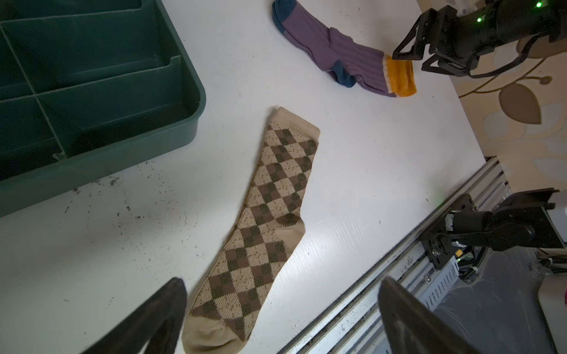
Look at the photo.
Relative to the green divided tray at (103, 91), tell me if the sock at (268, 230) is right or left in the image.
a: right
b: left
=> a
Is a 10 cm forward movement of the gripper going to overshoot the sock with the fingertips?
a: No
b: Yes
=> a
i'm wondering: would 8.9 cm forward leave the fingertips short of the green divided tray at (103, 91)?
a: No
b: Yes
=> b
Direction in the image for moving the sock to the green divided tray at (103, 91)? Select up or down.
a: down
b: up
=> b
